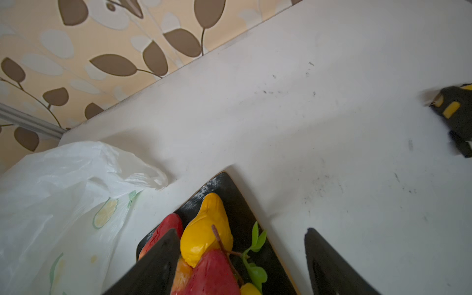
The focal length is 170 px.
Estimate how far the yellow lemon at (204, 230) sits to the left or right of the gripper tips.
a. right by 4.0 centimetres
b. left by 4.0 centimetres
b.

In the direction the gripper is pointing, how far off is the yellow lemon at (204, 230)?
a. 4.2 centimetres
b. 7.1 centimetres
b.

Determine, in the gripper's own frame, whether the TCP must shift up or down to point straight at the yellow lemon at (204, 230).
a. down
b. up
a.

